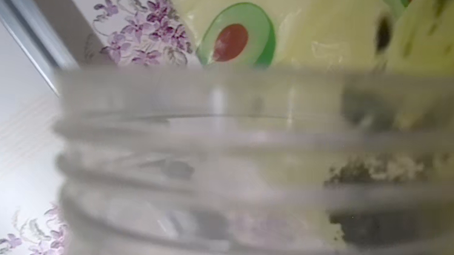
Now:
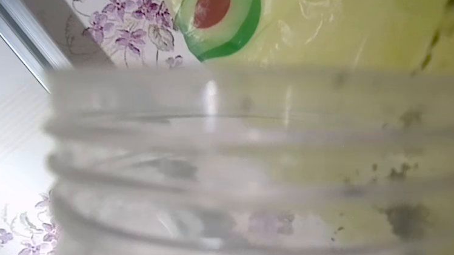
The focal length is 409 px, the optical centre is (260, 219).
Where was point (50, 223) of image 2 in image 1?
[58, 231]
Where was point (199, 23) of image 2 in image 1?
[218, 57]
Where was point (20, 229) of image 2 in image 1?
[29, 235]
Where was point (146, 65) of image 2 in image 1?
[159, 84]
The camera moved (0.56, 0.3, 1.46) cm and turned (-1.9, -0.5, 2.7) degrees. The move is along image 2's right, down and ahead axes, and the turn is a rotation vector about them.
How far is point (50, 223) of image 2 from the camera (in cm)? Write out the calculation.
Match in image 1: (58, 231)
Lens distortion: small
With the camera's turn undone = (58, 231) rotated by (1.9, 0.5, -2.7) degrees = (63, 227)
Disparity in x = 63 - 50 = 13 px
Pixels from centre = 63 - 260 = -197 px
Depth = (focal length * move right - pixels from centre * move ahead) / disparity = (409 * 0.56 - (-197) * 1.46) / 13 = (229.04 - (-287.62)) / 13 = 516.66 / 13 = 39.7 cm
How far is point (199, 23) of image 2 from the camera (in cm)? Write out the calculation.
Match in image 1: (218, 57)
Lens distortion: small, but non-square pixels can throw off triangulation
Depth by eye ≈ 20.6 cm
